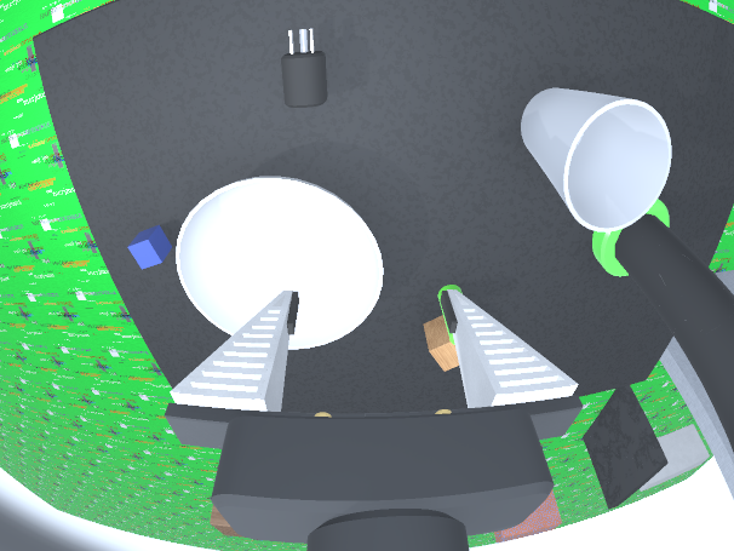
Query: The bowl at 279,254, left of the hand or right of it?
Result: Left.
Query: Which one's nearer to the gripper jaws — the cube at 441,343 or the charger?
Result: The charger.
Query: What is the current distance between the fingertips and the cube at 150,247, in centimetres?
Result: Around 21.6 centimetres.
